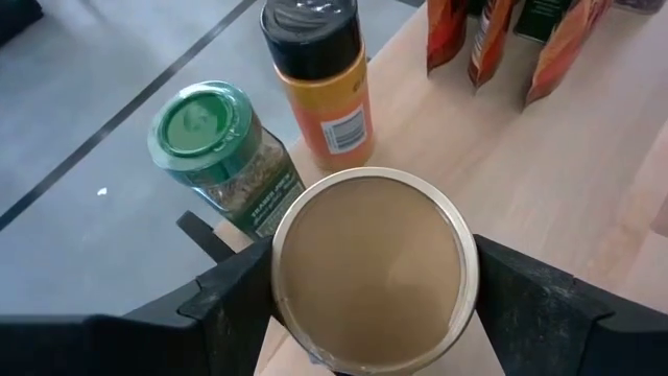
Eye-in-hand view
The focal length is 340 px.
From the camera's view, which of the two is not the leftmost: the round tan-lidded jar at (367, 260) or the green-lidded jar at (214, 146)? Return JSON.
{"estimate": "the round tan-lidded jar"}
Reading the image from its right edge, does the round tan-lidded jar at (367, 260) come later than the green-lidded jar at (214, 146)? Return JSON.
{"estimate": "no"}
